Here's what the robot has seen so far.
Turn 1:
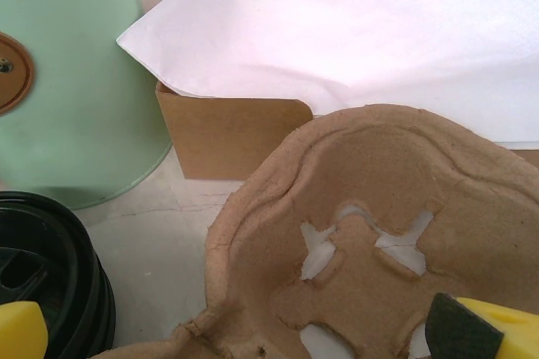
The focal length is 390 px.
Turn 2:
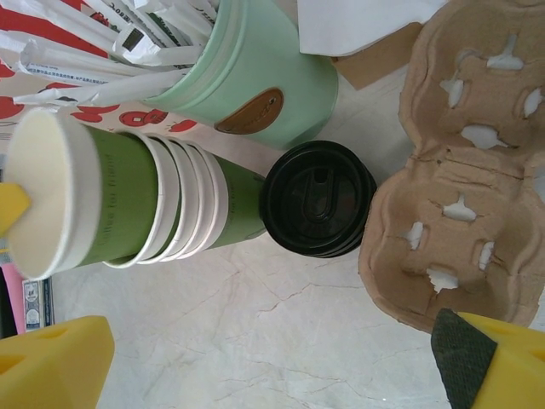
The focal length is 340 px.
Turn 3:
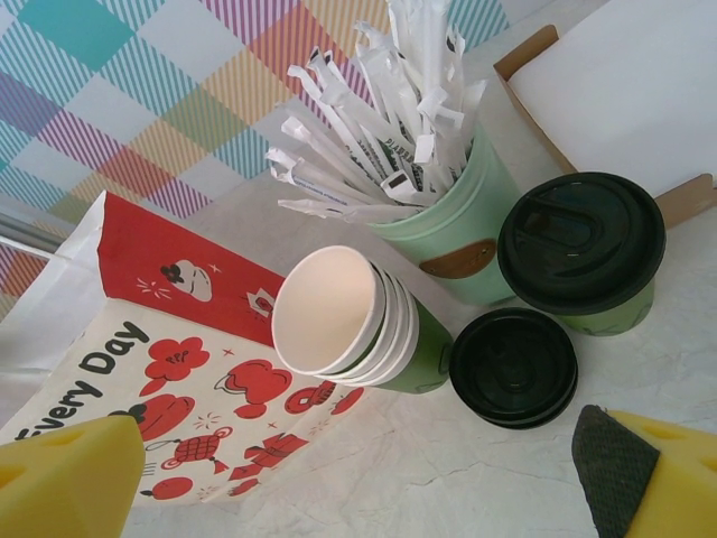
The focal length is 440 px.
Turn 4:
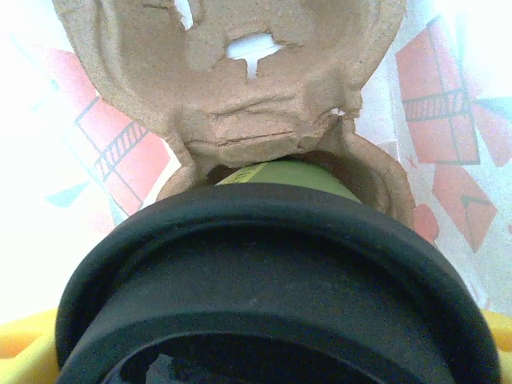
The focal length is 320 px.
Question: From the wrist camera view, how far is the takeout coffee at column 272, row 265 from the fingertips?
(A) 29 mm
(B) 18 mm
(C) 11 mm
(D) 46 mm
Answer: (D)

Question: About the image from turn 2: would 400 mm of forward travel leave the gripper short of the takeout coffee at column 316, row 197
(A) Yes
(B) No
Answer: (B)

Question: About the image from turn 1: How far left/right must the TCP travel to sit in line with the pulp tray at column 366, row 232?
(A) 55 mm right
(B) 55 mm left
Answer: (A)

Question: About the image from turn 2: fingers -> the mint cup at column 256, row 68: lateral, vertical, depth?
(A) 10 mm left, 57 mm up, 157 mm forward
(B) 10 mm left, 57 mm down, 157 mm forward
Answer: (A)

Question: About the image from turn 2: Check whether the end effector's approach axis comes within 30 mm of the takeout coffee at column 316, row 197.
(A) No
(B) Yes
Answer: (A)

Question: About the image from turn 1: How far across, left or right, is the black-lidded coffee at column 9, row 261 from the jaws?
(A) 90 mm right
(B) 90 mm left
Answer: (B)

